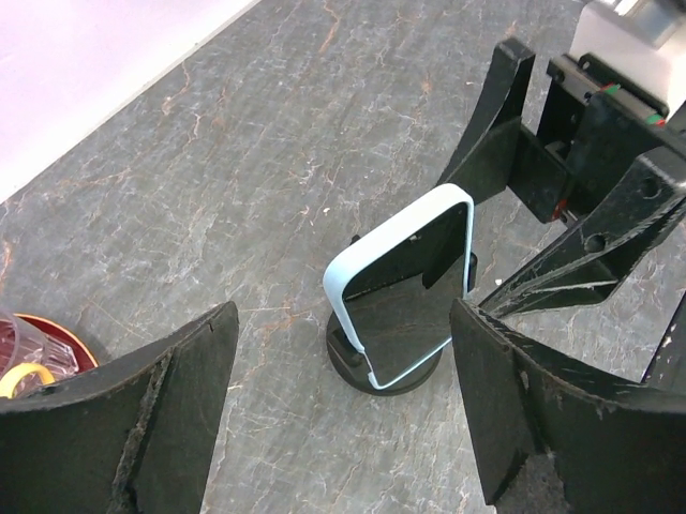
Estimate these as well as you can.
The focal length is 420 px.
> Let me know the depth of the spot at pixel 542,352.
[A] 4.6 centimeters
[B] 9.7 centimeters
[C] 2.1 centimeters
[B]
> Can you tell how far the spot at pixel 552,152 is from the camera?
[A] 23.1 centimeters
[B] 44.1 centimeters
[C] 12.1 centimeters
[A]
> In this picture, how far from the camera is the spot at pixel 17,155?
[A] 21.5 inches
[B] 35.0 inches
[A]
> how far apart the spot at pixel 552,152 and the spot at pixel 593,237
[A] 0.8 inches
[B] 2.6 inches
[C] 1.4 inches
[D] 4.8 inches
[B]
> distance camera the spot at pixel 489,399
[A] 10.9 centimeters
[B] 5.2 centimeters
[A]
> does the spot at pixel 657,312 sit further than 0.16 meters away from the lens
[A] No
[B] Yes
[B]
